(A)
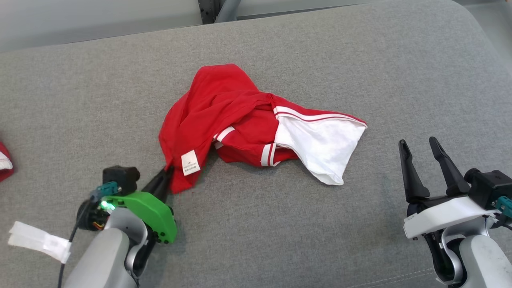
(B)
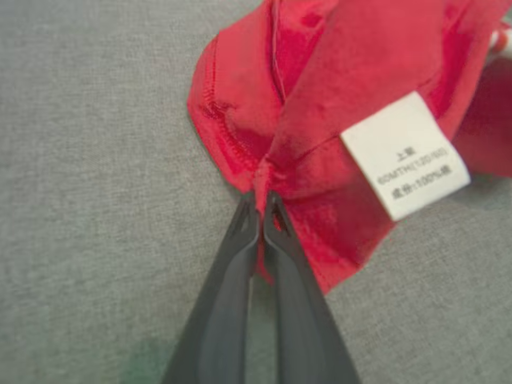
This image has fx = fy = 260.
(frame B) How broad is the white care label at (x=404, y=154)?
26 mm.
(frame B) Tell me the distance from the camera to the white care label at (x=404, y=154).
75 mm.
